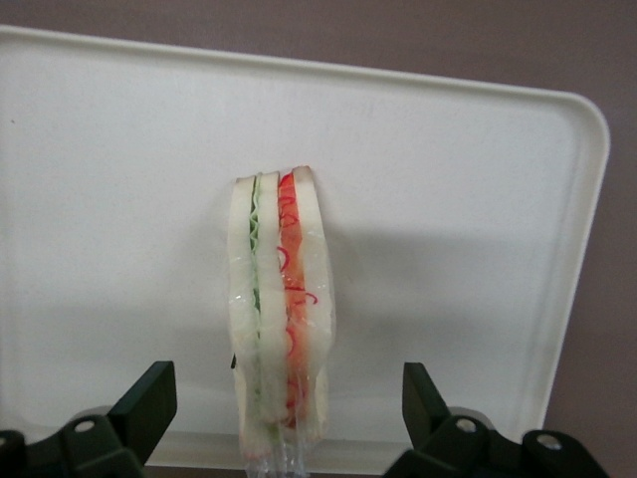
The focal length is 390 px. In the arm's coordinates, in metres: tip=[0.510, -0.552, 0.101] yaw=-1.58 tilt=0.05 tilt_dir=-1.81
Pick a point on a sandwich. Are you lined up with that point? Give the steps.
Sandwich: pixel (280, 319)
Where the gripper would land: (293, 351)
Gap right in the image ≈ -0.005 m
Gap up in the image ≈ 0.014 m
Image right, in the arm's axes = (cos(yaw), sin(yaw)) = (cos(-1.58), sin(-1.58)) = (-0.009, -1.000)
Image up, in the arm's axes = (-sin(yaw), cos(yaw)) = (1.000, -0.009)
Move = gap right * image right + gap up * image up = -0.005 * (-0.009, -1.000) + 0.014 * (1.000, -0.009) = (0.014, 0.005) m
Goal = tip + move = (0.510, -0.552) + (0.014, 0.005) = (0.524, -0.547) m
Length of the move = sqrt(0.014^2 + 0.005^2) = 0.015 m
Lined up (within 0.02 m)? 0.015 < 0.02, so yes
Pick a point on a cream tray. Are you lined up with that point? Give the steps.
Cream tray: pixel (120, 199)
Where the gripper would land: (293, 351)
Gap right in the image ≈ -0.105 m
Gap up in the image ≈ 0.067 m
Image right, in the arm's axes = (cos(yaw), sin(yaw)) = (cos(-1.58), sin(-1.58)) = (-0.009, -1.000)
Image up, in the arm's axes = (-sin(yaw), cos(yaw)) = (1.000, -0.009)
Move = gap right * image right + gap up * image up = -0.105 * (-0.009, -1.000) + 0.067 * (1.000, -0.009) = (0.068, 0.104) m
Goal = tip + move = (0.510, -0.552) + (0.068, 0.104) = (0.578, -0.448) m
Length of the move = sqrt(0.068^2 + 0.104^2) = 0.124 m
Lined up (within 0.02 m)? 0.124 >= 0.02, so no
